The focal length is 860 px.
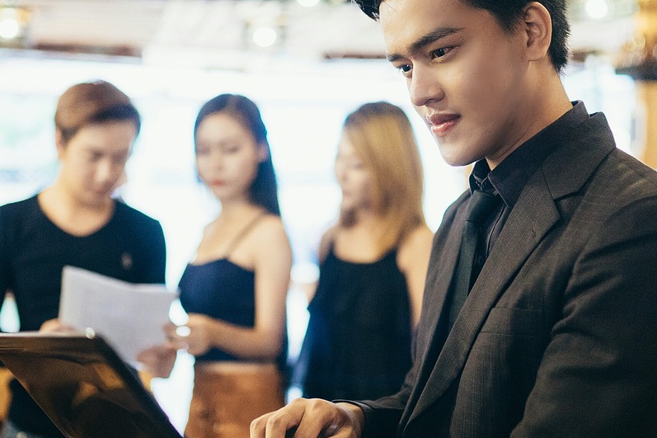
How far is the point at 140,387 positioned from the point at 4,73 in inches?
383

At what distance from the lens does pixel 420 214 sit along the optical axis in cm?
249

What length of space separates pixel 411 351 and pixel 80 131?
1.07 meters

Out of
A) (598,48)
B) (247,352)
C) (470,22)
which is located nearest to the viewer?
(470,22)

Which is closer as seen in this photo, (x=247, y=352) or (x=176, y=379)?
(x=247, y=352)

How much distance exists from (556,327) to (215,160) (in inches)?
60.7

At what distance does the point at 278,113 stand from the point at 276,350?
787 centimetres

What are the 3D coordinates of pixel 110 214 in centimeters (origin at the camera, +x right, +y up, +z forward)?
(-60, 1, 232)

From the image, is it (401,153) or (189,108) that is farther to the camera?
(189,108)

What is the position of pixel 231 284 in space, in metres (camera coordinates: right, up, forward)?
(-0.26, -0.17, 2.24)

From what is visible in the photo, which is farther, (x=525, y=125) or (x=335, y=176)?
(x=335, y=176)

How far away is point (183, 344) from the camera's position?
2.15 metres

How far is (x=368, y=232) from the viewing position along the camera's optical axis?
8.16ft

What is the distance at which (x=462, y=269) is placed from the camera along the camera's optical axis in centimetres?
122

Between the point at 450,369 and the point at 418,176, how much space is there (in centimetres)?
152

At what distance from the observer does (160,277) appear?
2.46 meters

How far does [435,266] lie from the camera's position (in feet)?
4.38

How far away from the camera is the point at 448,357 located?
3.51ft

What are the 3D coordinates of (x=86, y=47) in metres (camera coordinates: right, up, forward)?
(-2.68, 1.89, 9.42)

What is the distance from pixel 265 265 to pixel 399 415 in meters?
1.03

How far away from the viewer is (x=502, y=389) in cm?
99

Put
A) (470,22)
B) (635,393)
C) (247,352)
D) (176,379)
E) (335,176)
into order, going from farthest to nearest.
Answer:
(176,379), (335,176), (247,352), (470,22), (635,393)

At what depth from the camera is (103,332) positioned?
2105 mm
